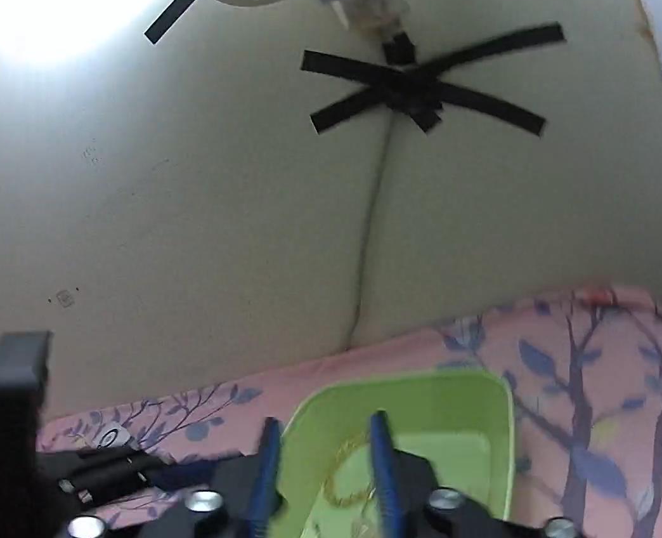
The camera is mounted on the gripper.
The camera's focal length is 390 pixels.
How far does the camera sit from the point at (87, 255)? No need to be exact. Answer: around 0.42m
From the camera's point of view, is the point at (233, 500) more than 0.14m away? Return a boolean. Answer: false
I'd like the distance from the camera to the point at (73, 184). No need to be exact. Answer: around 0.38m
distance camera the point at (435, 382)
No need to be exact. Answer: around 0.28m
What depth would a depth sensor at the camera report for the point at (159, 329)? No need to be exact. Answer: around 0.46m
